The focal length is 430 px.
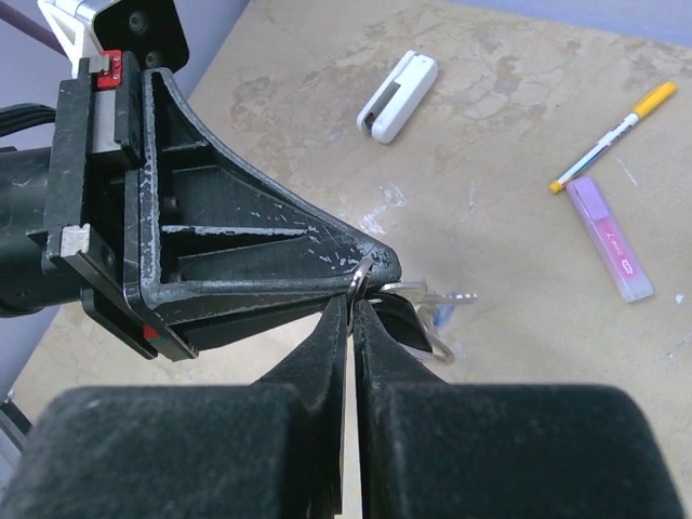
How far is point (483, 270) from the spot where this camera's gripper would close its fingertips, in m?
0.282

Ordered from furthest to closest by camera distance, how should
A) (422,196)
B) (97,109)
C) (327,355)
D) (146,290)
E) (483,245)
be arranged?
(422,196), (483,245), (97,109), (146,290), (327,355)

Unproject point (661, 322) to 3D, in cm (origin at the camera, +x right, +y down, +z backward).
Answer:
(25.3, 4.7, -34.5)

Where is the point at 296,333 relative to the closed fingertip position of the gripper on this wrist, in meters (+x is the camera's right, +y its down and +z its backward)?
(-0.058, 0.056, -0.299)

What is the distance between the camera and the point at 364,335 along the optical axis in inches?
4.23

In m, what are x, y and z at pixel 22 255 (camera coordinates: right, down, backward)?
(-0.104, -0.003, -0.132)

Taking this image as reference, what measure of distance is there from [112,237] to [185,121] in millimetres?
55

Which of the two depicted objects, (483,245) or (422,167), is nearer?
(483,245)

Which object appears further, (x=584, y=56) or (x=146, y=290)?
(x=584, y=56)

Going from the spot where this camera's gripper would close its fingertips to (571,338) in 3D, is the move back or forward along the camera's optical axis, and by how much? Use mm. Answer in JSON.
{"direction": "forward", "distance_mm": 213}

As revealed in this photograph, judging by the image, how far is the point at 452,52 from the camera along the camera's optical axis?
478 millimetres

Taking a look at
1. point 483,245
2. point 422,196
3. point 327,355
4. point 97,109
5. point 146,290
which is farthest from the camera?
point 422,196

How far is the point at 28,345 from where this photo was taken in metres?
0.577

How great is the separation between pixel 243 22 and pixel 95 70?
0.547 metres

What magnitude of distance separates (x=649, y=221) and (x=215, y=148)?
0.376 m

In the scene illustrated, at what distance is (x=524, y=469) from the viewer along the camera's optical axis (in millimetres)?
30

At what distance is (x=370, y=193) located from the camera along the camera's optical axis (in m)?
0.464

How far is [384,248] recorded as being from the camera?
15.0 cm

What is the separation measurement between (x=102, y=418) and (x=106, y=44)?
196mm

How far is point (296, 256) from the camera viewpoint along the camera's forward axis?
0.472 feet

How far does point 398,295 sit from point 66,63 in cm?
54.4

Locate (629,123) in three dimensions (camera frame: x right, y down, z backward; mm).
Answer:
(255, -130, -386)

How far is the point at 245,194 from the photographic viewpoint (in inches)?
6.02

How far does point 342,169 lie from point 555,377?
303mm

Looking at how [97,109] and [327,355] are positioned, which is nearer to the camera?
[327,355]

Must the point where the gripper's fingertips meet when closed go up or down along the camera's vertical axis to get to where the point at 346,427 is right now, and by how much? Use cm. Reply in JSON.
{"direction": "down", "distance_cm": 1.9}

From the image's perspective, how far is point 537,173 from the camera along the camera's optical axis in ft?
1.347
